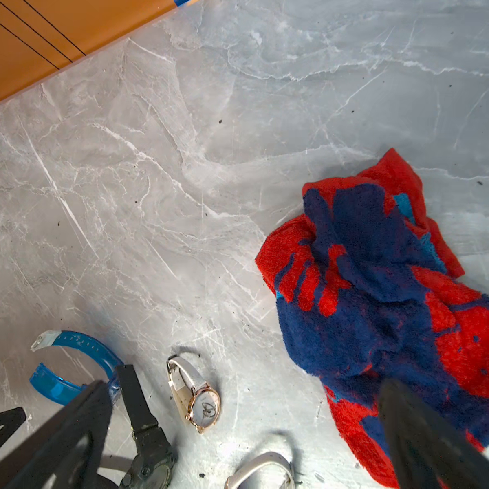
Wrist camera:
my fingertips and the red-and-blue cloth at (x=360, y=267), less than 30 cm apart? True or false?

True

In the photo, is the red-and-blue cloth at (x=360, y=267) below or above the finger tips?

Above

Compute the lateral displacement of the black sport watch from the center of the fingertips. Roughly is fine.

Left: 8 cm

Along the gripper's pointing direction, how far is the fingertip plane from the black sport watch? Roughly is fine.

6 cm

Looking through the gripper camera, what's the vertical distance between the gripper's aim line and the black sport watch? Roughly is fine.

Down: 18 cm

